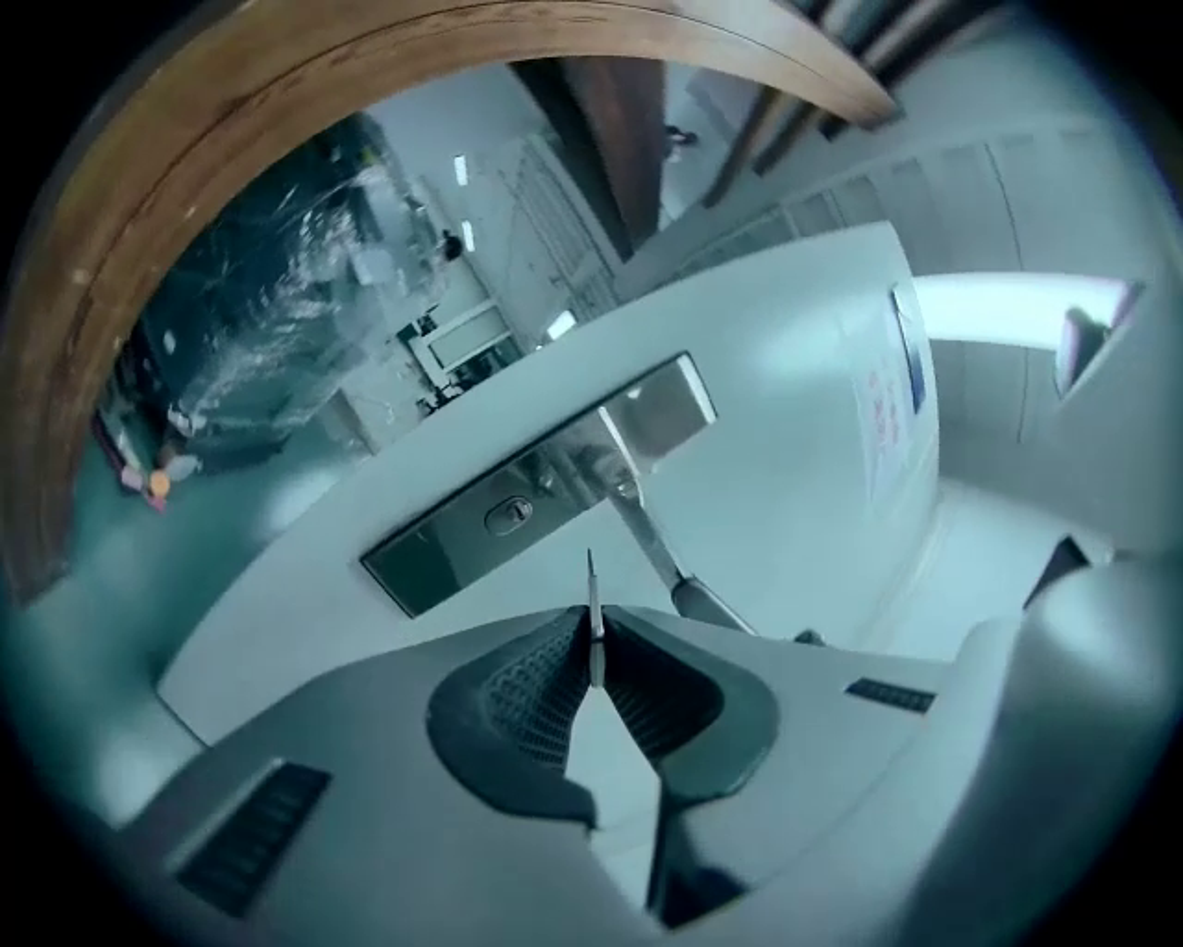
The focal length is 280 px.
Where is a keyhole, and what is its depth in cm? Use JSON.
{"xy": [511, 518], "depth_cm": 21.9}
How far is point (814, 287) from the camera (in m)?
0.288
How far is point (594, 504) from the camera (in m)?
0.240
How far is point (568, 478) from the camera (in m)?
0.227
